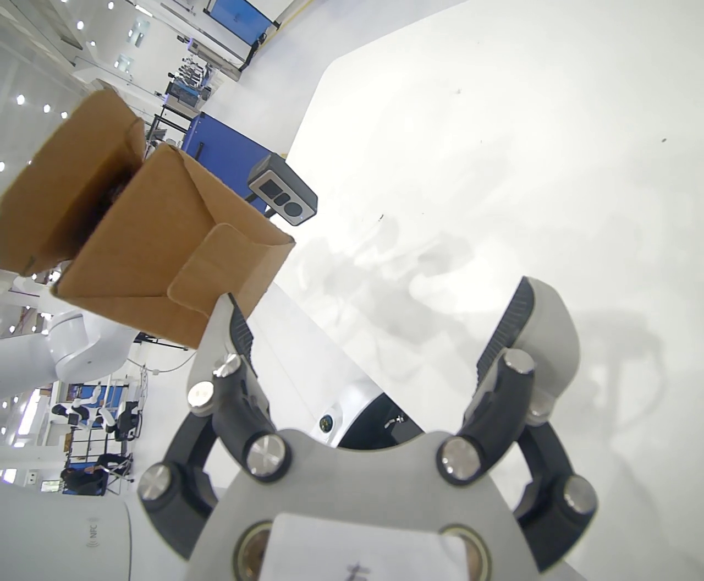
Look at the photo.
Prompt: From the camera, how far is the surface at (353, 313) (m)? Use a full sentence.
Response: From the lens, the surface at (353, 313) is about 0.398 metres away.

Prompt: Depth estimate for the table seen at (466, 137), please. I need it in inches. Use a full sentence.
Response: The table seen at (466, 137) lies at roughly 13.5 inches from the camera.

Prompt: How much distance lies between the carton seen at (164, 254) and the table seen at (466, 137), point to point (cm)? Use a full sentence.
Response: The table seen at (466, 137) lies at a distance from the carton seen at (164, 254) of about 36.4 centimetres.

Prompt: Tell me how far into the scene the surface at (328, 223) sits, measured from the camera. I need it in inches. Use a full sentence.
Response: Relative to the camera, the surface at (328, 223) sits at a depth of 20.0 inches.

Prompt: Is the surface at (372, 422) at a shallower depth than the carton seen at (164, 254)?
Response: no

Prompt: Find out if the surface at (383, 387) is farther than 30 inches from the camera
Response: no

